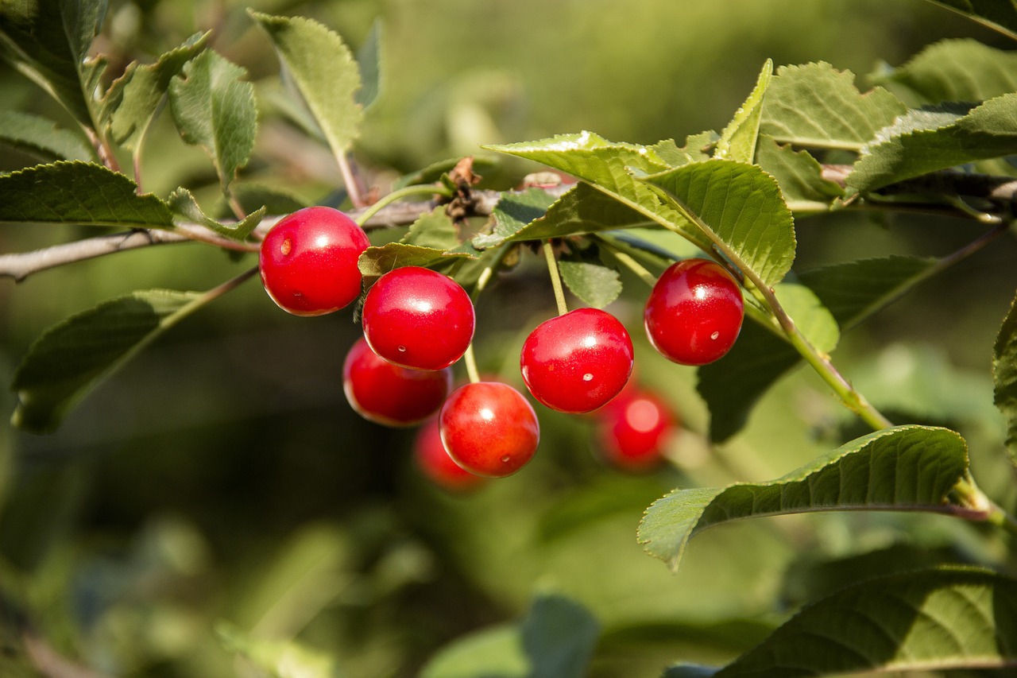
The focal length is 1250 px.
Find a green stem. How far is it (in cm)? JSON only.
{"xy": [400, 196], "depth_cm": 21.0}
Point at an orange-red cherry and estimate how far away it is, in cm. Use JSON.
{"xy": [312, 261], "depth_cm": 19.0}
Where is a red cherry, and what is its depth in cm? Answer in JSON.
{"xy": [418, 318], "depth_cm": 18.6}
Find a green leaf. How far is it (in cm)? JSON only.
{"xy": [821, 486], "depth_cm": 18.3}
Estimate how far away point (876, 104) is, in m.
0.210
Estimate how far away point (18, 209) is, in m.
0.194
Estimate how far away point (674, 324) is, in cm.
19.2
